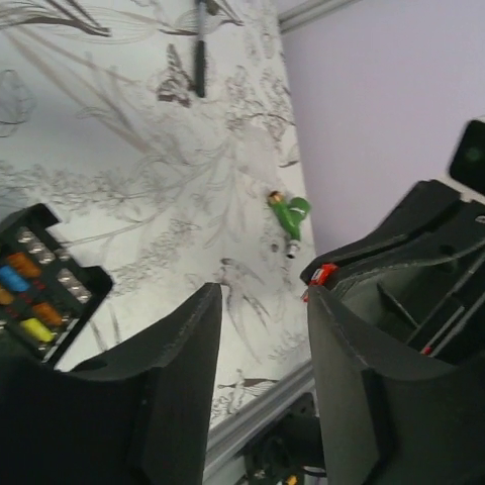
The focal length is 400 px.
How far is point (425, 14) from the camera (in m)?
0.744
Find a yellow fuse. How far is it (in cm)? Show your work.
Pixel: (30, 325)
Opposite edges: (26, 320), (50, 340)
Size in pixels = √((50 − 26)² + (340 − 320)²) = 31 px
Actual size ≈ 2.0 cm
Depth = focal length × actual size / size in pixels = 400 × 2.0 / 31 = 25.8 cm
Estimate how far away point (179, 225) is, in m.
0.444
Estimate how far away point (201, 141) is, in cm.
50.7
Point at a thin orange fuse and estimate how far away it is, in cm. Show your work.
Pixel: (19, 262)
Opposite edges: (12, 254), (34, 276)
Size in pixels = √((34 − 12)² + (276 − 254)²) = 31 px
Actual size ≈ 1.9 cm
Depth = focal length × actual size / size in pixels = 400 × 1.9 / 31 = 24.5 cm
